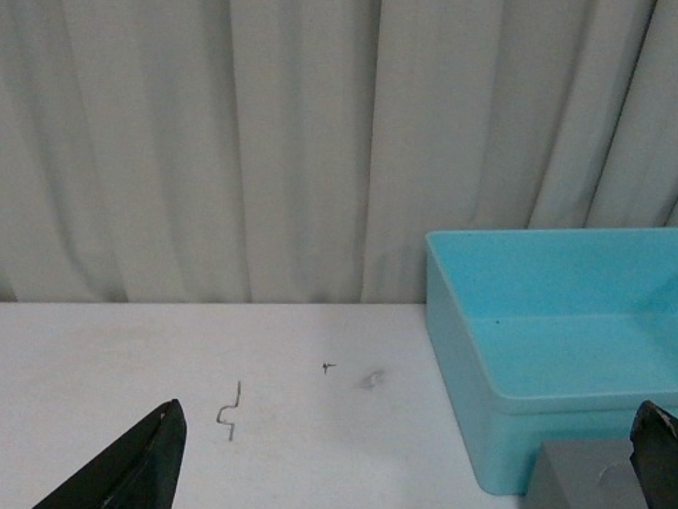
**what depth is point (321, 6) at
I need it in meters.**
The depth is 0.451 meters.

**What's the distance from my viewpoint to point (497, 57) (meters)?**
I'd estimate 0.475 meters.

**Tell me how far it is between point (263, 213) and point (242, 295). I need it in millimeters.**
About 110 millimeters, straight-line.

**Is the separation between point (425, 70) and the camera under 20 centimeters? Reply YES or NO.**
NO

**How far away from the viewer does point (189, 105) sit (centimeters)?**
Roughly 49.4 centimeters.

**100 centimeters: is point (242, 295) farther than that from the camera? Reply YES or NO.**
NO

